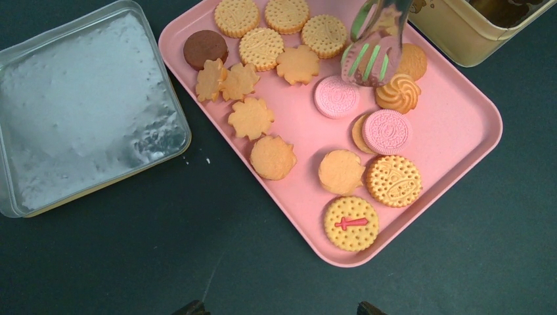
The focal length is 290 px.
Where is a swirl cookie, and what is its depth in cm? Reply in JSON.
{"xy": [397, 92], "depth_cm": 26.8}
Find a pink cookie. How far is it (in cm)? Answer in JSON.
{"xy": [335, 97], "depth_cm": 27.7}
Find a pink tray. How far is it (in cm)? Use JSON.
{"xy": [453, 131], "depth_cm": 27.2}
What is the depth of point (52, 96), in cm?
29.3
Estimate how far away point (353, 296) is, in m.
0.244
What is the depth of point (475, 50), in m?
0.269
